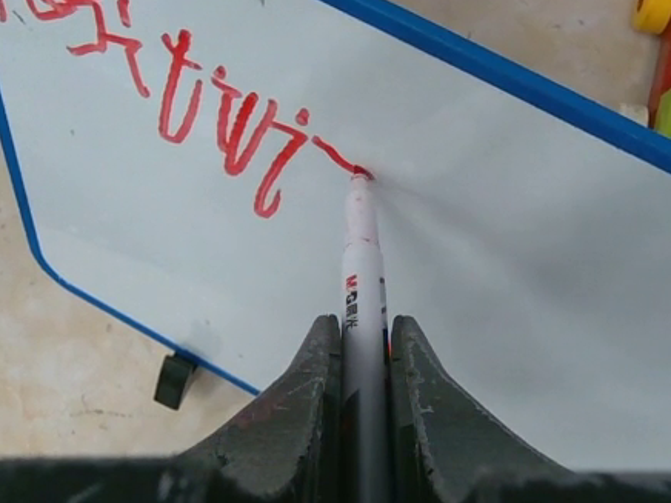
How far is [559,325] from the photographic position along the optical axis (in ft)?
0.65

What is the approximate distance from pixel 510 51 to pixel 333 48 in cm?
19.0

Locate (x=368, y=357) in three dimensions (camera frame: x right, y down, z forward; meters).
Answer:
(0.006, 0.019, 0.118)

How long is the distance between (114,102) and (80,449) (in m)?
0.21

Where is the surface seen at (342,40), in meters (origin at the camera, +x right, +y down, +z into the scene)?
(0.002, -0.052, 0.163)

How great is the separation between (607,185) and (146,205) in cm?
16.9

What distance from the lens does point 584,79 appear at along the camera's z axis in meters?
0.32

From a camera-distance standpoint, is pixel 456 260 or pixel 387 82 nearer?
pixel 387 82

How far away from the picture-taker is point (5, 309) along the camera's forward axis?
1.177 feet

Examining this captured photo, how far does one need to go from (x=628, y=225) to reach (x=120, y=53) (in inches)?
6.06

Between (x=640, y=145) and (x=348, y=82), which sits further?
(x=348, y=82)

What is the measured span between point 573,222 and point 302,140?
80 millimetres

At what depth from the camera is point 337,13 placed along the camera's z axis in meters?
0.16

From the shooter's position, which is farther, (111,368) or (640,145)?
(111,368)

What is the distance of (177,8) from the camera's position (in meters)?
0.18

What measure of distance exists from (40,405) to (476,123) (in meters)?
0.29

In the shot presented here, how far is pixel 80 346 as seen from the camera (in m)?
0.35

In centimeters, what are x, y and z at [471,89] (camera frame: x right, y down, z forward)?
(3.3, -3.9, 15.6)

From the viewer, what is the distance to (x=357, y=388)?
0.11 meters

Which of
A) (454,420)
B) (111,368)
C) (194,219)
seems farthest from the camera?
(111,368)

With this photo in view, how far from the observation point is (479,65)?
151mm

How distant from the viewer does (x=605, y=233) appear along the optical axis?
16.8cm

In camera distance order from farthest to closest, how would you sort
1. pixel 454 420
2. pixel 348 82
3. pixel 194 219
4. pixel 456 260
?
pixel 194 219 > pixel 456 260 > pixel 348 82 > pixel 454 420
